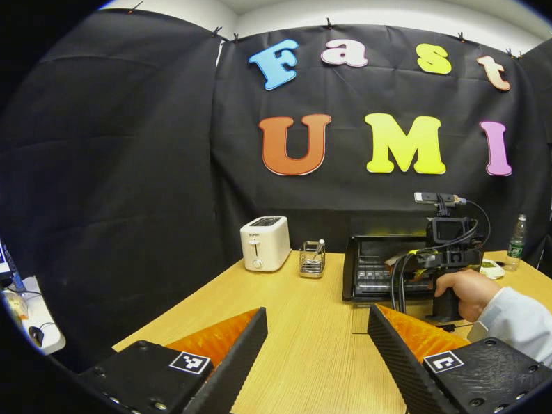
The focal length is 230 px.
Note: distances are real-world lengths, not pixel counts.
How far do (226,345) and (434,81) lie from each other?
1148 mm

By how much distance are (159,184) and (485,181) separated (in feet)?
4.166

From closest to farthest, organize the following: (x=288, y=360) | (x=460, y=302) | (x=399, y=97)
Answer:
(x=460, y=302) → (x=288, y=360) → (x=399, y=97)

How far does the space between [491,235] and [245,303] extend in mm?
993

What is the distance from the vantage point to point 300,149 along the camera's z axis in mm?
857

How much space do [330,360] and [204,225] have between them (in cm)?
76.4

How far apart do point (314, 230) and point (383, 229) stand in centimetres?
42.5

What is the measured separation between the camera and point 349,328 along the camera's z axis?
35.9cm

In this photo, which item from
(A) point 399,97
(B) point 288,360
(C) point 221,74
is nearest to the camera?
(B) point 288,360

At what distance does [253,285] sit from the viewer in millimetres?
569

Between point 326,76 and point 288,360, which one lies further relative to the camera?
point 326,76

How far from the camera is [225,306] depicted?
464mm

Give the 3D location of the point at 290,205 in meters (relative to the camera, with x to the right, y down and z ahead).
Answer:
(0.057, -0.006, 0.879)

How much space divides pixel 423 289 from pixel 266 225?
1.580 feet

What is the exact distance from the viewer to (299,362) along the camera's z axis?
27.9cm

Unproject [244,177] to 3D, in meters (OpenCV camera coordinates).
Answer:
(-0.134, -0.138, 0.922)

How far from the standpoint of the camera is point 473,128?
603mm

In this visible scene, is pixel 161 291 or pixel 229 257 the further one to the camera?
pixel 229 257

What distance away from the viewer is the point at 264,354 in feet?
0.999

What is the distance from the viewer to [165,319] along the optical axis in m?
0.393

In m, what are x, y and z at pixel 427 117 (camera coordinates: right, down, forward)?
(0.597, -0.437, 0.687)

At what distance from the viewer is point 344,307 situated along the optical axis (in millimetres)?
432

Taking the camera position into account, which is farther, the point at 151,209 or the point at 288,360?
the point at 151,209
